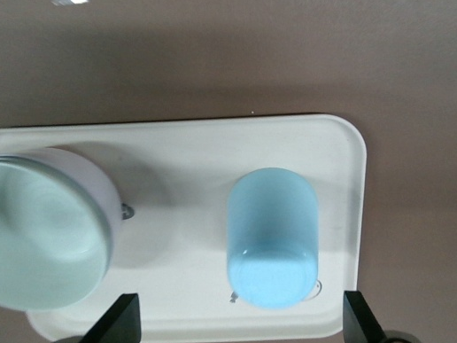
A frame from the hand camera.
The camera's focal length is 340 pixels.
Would shoving the white bowl at (50,214) leftward bring it closer to the middle of the picture?

no

Does a leftward nudge carry the white bowl at (50,214) toward the centre or away from the centre of the image?

away from the centre

